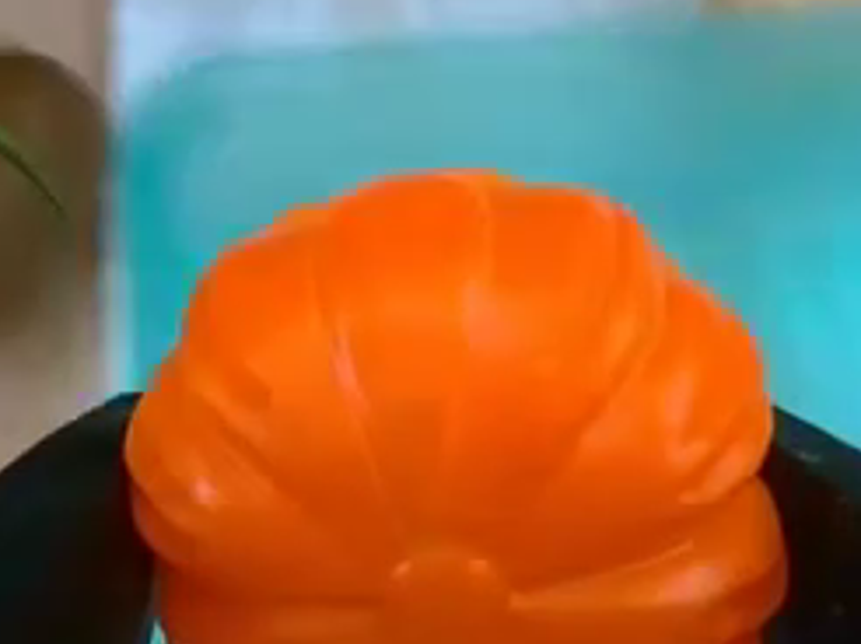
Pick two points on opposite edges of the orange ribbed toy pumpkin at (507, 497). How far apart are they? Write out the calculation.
Real span: about 4.6 cm
Opposite edges: (141, 536), (757, 471)
Span in the image = sqrt((757 - 141)^2 + (536 - 471)^2) = 619 px
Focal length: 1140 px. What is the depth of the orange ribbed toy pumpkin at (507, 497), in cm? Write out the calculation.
Depth = focal length * real span / span in the image = 1140 * 4.6 / 619 = 8.5 cm
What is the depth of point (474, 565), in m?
0.080
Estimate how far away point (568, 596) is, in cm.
8.0
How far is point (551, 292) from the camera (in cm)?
8.2
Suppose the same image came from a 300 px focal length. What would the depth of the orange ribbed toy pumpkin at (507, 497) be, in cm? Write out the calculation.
Depth = focal length * real span / span in the image = 300 * 4.6 / 619 = 2.2 cm
